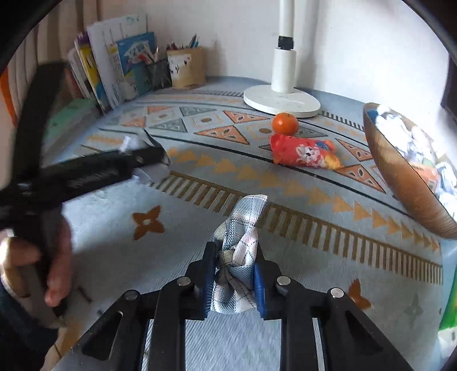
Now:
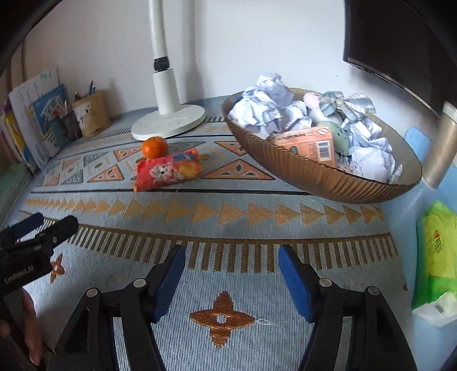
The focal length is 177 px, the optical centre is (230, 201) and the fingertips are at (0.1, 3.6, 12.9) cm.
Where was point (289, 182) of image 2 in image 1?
[404, 202]
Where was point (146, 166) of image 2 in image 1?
[287, 141]
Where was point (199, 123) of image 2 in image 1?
[316, 114]
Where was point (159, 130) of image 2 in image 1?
[281, 107]
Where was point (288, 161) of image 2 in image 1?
[420, 191]
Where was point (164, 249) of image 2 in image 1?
[311, 230]
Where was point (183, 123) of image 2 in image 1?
[303, 108]
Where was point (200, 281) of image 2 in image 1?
[341, 266]
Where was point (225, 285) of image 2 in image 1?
[357, 273]
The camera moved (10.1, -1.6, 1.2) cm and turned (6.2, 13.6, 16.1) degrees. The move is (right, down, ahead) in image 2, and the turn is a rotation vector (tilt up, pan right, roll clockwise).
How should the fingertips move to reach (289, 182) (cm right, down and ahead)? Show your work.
Same point in image 1: (404, 202)
Lens distortion: too large to triangulate
Depth ≈ 15.4 cm
Right of the camera ≈ 5.3 cm
Down from the camera ≈ -1.7 cm
Offset = (right, down, depth) - fingertips = (5.3, -1.7, 15.4) - (0.1, 3.6, 12.9) = (5.2, -5.3, 2.5) cm
Would closing now pinch that exact spot? no
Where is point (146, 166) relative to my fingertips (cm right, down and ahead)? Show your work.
Same point in image 1: (287, 141)
Lens distortion: too large to triangulate
Depth ≈ 18.9 cm
Right of the camera ≈ -9.9 cm
Down from the camera ≈ -4.1 cm
Offset = (right, down, depth) - fingertips = (-9.9, -4.1, 18.9) - (0.1, 3.6, 12.9) = (-10.0, -7.7, 6.0) cm
Would closing now pinch that exact spot? no
